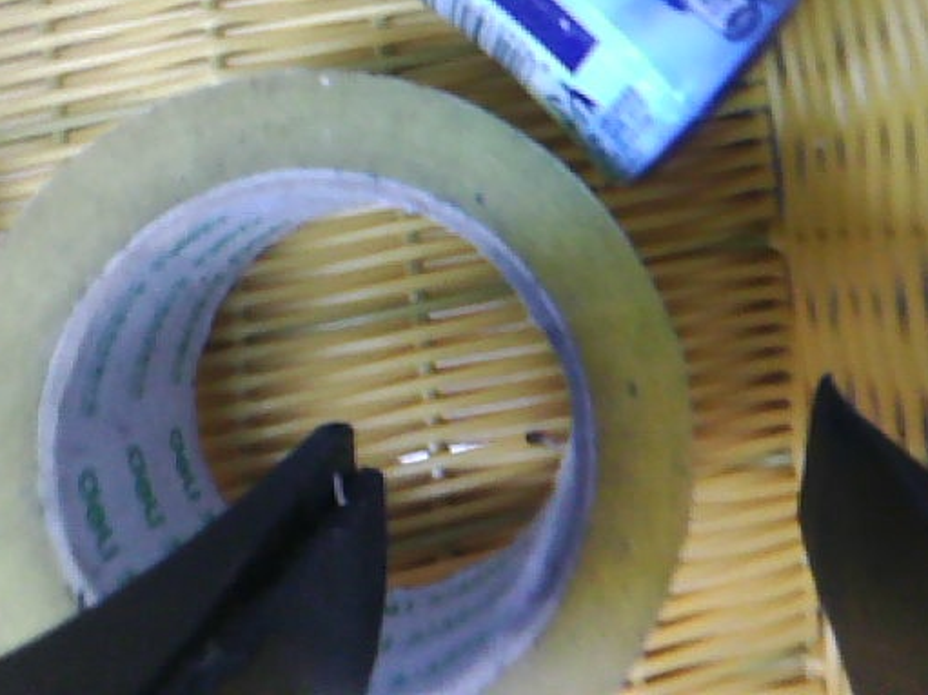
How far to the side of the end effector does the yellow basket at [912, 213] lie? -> right by 54 mm
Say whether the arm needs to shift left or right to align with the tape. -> left
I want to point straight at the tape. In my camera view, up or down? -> up
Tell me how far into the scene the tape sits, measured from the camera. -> 133 mm
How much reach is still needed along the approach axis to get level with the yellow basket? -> 44 mm
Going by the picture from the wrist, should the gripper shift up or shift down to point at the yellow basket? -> up
